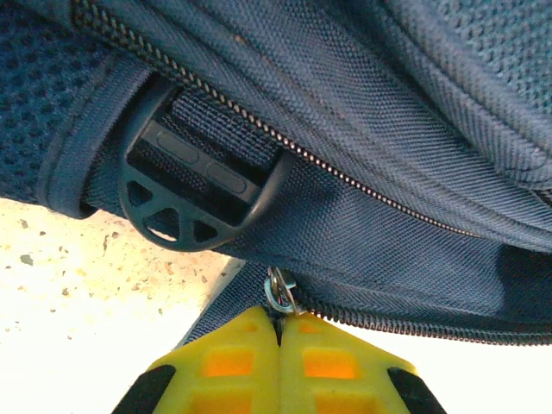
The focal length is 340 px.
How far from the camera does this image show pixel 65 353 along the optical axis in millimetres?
116

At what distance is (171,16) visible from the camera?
6.2cm

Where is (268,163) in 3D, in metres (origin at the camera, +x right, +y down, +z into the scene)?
(-0.001, -0.010, 0.077)

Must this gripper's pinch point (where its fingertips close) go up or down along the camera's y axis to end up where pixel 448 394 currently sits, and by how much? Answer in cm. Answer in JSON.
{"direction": "down", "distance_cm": 4.5}

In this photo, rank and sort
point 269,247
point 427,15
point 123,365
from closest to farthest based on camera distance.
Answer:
1. point 427,15
2. point 269,247
3. point 123,365

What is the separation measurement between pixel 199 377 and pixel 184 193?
37 mm

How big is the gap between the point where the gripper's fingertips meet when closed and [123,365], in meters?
0.065

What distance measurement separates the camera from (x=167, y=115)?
73 millimetres

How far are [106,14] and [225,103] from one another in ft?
0.089

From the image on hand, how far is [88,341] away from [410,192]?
4.53 inches

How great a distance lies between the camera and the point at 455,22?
2.43 inches

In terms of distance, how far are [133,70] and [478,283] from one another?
104 mm

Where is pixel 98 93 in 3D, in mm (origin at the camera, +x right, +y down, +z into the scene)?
(-37, -24, 71)

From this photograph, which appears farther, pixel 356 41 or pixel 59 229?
pixel 59 229

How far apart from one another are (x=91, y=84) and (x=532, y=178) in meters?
0.099

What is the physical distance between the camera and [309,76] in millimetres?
66

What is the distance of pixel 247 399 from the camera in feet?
0.186

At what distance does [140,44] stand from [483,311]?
0.110 m

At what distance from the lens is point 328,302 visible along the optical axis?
0.295 feet

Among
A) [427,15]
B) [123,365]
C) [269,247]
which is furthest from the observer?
[123,365]

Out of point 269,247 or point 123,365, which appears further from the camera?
point 123,365

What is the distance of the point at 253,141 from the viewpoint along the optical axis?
7.5 cm

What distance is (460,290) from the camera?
0.094 meters

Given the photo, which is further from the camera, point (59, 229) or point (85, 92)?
point (59, 229)

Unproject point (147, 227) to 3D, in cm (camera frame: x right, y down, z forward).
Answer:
(-3.0, 0.5, 8.1)

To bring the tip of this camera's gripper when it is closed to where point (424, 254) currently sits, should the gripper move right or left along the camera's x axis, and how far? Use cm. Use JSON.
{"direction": "right", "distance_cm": 4.0}

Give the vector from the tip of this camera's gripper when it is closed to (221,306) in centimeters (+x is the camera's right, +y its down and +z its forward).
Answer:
(-2.0, -0.1, 2.2)
